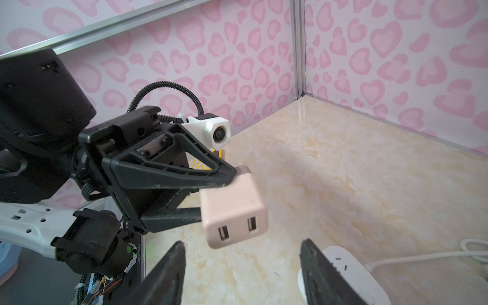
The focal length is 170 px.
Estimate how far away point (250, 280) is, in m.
0.305
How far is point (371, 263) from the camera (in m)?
0.277
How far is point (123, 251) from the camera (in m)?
0.358
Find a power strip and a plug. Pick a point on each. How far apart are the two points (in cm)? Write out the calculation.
Power strip: at (353, 271), depth ≈ 25.3 cm
Plug: at (232, 206), depth ≈ 10.2 cm
Difference across the image ≈ 21.7 cm
Depth difference = 25.3 - 10.2 = 15.1 cm
Straight-line distance = sqrt(difference across the image^2 + depth difference^2) = sqrt(21.7^2 + 15.1^2) = 26.4 cm
